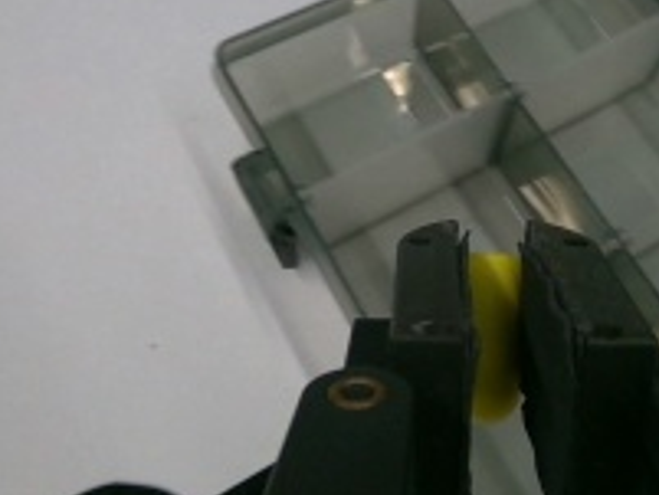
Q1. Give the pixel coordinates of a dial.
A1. Not in the image.

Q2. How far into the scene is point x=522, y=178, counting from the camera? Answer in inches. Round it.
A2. 8 inches.

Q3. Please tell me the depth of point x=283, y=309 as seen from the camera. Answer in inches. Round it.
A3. 8 inches.

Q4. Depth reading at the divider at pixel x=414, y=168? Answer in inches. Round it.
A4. 8 inches.

